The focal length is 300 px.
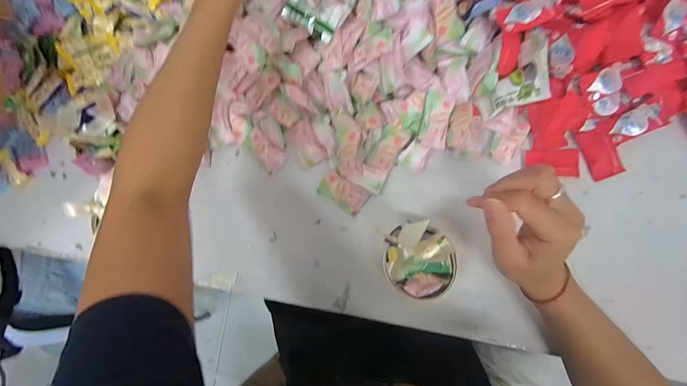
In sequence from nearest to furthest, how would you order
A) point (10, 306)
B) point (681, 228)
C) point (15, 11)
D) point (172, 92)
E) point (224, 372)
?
point (172, 92)
point (681, 228)
point (15, 11)
point (10, 306)
point (224, 372)

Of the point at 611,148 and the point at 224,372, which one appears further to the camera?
the point at 224,372

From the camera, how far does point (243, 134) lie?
427mm

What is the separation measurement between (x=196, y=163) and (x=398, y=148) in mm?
238

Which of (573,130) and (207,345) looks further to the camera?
(207,345)

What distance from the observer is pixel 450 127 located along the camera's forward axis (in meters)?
0.36

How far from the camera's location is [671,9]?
313 mm

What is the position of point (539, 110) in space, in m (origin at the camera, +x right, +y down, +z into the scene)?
(0.239, -0.101, 0.361)

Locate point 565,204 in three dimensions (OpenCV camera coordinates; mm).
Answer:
(178, 9, 237)

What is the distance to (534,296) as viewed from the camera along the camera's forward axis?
0.895ft

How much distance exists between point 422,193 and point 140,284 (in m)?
0.31

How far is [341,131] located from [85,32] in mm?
482

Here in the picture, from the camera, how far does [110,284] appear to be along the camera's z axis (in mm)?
224

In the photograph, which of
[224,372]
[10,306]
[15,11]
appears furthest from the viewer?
[224,372]

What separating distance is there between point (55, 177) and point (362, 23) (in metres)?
0.55

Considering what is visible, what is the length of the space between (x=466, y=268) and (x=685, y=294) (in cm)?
22.6

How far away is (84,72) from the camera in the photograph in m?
0.47

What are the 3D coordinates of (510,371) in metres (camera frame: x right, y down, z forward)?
(0.271, 0.290, 0.481)

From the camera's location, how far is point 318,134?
0.41 m

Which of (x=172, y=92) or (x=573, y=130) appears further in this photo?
(x=573, y=130)

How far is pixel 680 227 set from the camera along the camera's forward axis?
0.33 m

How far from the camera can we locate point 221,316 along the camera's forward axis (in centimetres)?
119.0

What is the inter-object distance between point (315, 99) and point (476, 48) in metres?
0.21
